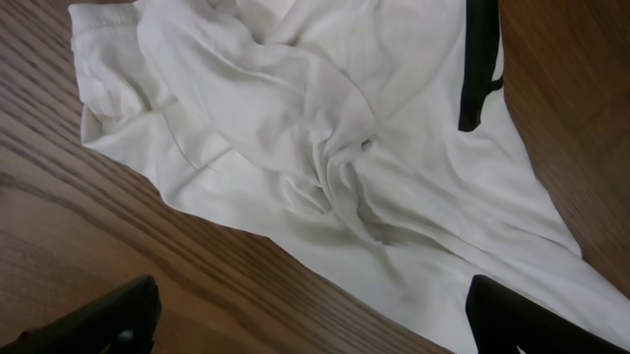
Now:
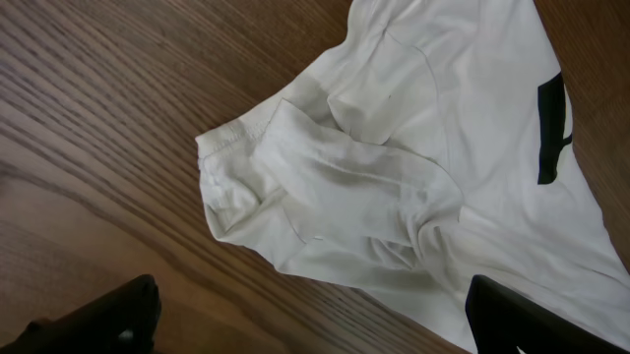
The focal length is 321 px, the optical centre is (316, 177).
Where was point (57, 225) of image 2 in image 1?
[52, 234]
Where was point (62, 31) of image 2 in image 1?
[61, 44]
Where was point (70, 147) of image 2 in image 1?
[67, 157]
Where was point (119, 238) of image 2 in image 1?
[115, 247]
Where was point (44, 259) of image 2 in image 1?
[39, 267]
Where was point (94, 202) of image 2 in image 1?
[89, 211]
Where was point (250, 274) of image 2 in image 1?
[245, 283]
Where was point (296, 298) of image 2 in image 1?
[292, 307]
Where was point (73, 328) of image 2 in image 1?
on the gripper
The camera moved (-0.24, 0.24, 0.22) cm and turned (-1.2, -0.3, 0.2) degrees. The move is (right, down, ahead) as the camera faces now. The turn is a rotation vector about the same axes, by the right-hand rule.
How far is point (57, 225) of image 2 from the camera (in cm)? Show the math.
Same point in image 1: (52, 234)
Lens distortion: small
With the camera's turn undone = (52, 234) rotated by (1.2, 0.3, -0.2) degrees = (56, 228)
Disparity in y = 228 - 225 = 3 px, too small to triangulate
Depth ≈ 22.4 cm
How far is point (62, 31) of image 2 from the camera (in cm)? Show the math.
Same point in image 1: (61, 44)
Lens distortion: small
With the camera's turn undone = (61, 44) rotated by (1.2, 0.3, -0.2) degrees = (61, 38)
Disparity in y = 38 - 31 = 7 px, too small to triangulate
Depth ≈ 17.5 cm
